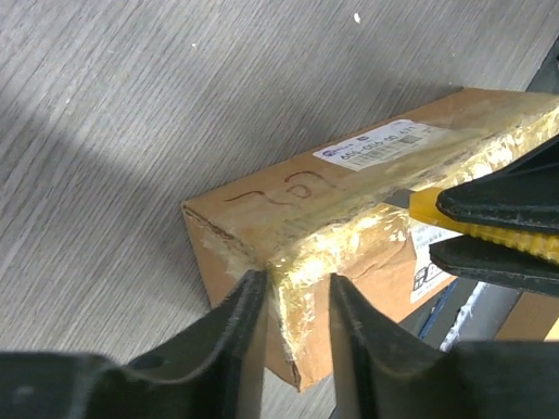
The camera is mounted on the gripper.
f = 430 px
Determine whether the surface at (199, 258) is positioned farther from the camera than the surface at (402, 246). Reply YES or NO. YES
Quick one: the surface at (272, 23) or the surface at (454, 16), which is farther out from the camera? surface at (454, 16)
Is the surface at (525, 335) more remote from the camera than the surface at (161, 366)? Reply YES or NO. YES
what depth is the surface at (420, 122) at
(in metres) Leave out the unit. 0.247
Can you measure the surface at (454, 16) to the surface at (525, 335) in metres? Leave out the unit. 0.378
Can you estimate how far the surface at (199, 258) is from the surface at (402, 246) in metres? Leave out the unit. 0.096
